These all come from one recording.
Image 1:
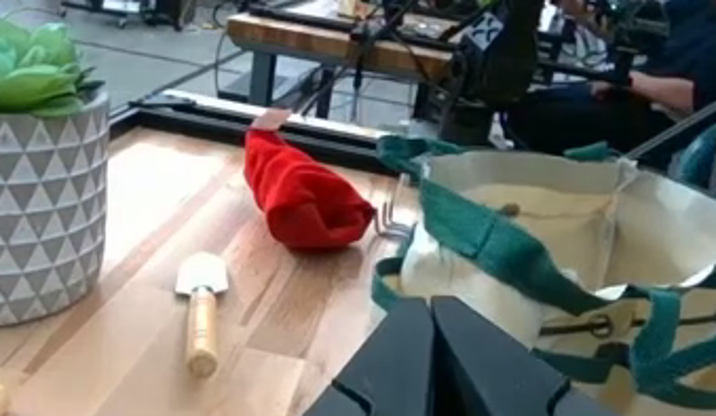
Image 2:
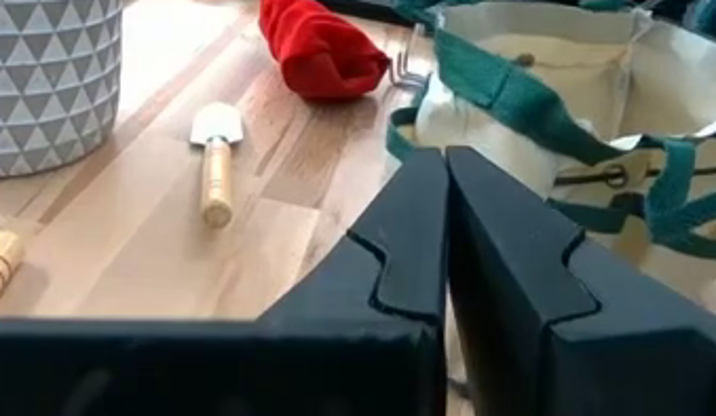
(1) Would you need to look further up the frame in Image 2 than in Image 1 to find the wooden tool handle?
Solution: Yes
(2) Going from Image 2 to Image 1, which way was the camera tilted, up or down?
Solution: Up
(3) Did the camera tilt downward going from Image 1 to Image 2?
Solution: Yes
